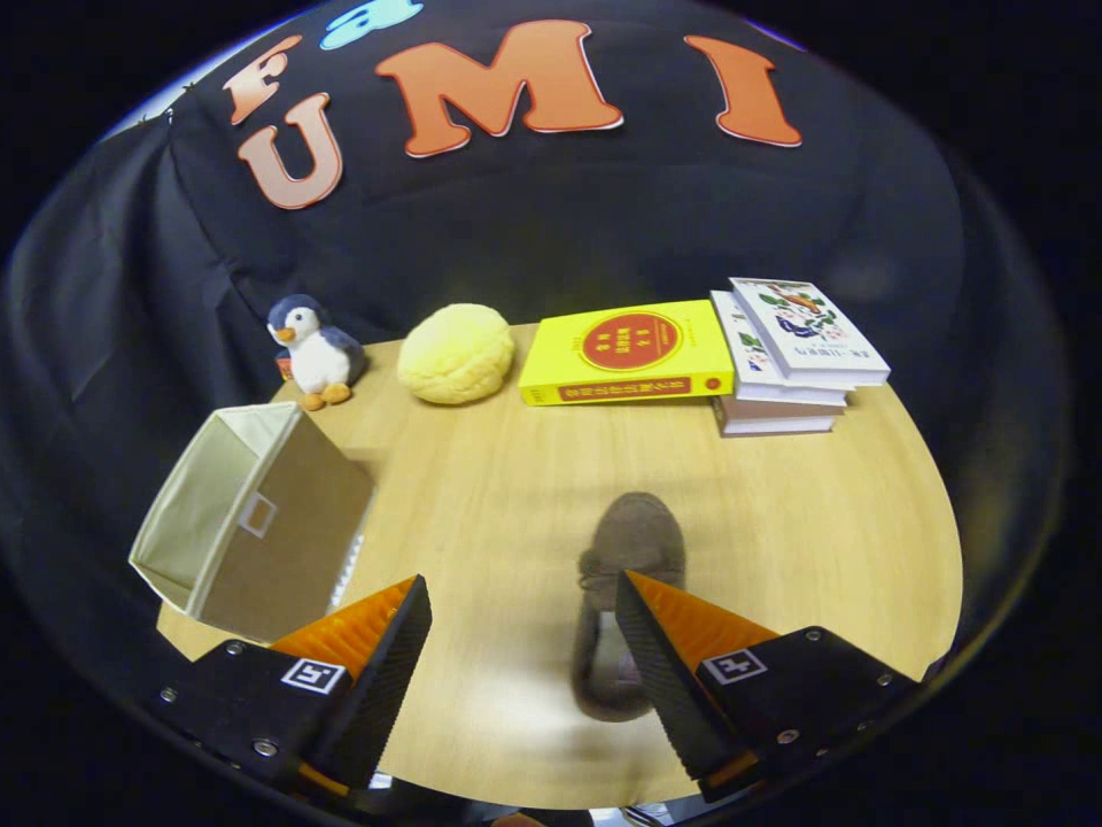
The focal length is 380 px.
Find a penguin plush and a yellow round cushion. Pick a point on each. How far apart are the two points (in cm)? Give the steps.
Penguin plush: pixel (313, 349), depth ≈ 55.8 cm
Yellow round cushion: pixel (457, 353), depth ≈ 45.7 cm
Gap across the image ≈ 27.5 cm
Depth gap = 55.8 - 45.7 = 10.1 cm
Straight-line distance = √(gap across the image² + depth gap²) = √(27.5² + 10.1²) = 29.3 cm
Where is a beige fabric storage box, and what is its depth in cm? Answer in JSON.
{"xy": [249, 530], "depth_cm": 25.3}
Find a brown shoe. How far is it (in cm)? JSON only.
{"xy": [636, 531], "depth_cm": 25.5}
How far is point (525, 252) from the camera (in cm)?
58.9
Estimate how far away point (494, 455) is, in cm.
44.3
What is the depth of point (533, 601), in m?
0.310
